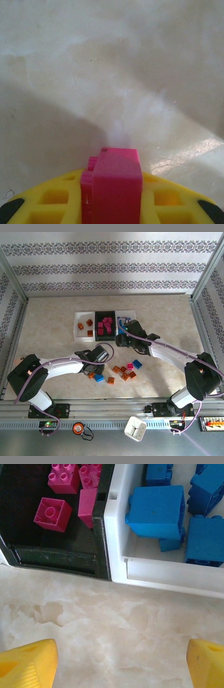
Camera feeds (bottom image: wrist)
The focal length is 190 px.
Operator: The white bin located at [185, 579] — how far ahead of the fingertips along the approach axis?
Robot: Moving straight along its axis, the tool tip reaches the level of the white bin located at [185, 579] after 7.2cm.
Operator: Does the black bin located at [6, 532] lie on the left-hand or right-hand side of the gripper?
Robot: The black bin located at [6, 532] is positioned to the gripper's left.
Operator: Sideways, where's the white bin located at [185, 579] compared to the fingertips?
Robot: The left-right offset of the white bin located at [185, 579] with respect to the end effector is 5.2cm right.
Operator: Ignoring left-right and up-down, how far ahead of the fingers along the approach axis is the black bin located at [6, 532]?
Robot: The approach depth from the fingertips to the black bin located at [6, 532] is about 12.5cm.
